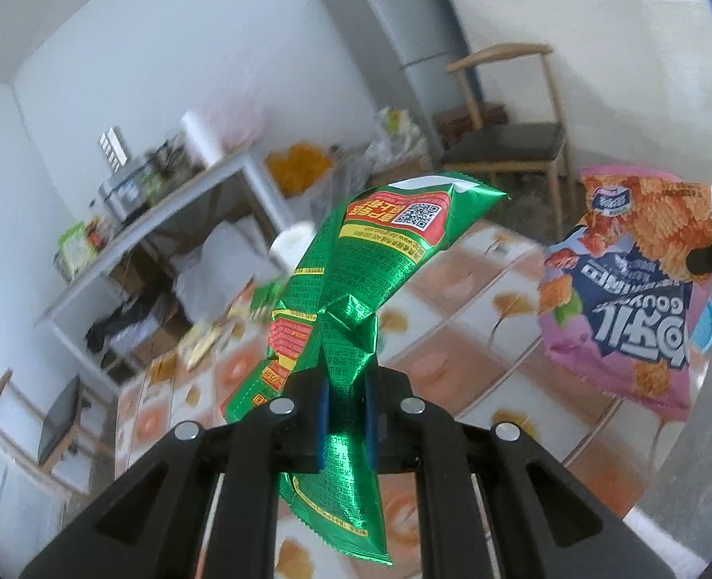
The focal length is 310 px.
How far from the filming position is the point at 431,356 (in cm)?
28.6

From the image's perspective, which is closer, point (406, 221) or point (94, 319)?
point (406, 221)

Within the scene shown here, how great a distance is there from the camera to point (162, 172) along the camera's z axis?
2.906ft

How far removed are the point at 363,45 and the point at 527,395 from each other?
6.737 feet

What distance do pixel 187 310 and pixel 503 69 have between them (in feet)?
6.363

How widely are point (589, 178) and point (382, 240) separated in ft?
0.774

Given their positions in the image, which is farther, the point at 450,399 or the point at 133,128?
the point at 133,128

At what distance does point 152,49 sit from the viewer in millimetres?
1245

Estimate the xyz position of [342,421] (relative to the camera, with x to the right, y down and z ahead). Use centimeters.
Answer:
(-0.4, 4.3, 9.4)

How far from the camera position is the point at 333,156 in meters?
1.869

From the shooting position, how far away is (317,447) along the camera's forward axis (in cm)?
6.9

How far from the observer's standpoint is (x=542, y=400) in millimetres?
197

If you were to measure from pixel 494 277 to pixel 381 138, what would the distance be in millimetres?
1902

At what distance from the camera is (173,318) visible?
1192 mm

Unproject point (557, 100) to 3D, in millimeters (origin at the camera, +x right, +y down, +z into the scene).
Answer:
(689, -621, 726)

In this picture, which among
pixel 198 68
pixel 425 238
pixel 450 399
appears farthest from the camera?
pixel 198 68

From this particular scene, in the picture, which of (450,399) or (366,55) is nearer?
(450,399)

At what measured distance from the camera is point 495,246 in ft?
1.211

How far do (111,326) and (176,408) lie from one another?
102.2cm

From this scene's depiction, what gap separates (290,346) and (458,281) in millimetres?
277

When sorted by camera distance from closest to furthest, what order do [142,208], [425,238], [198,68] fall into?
[425,238] < [142,208] < [198,68]

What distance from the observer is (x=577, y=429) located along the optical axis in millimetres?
163

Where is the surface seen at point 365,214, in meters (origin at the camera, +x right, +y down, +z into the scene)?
(0.004, -0.031, 0.126)
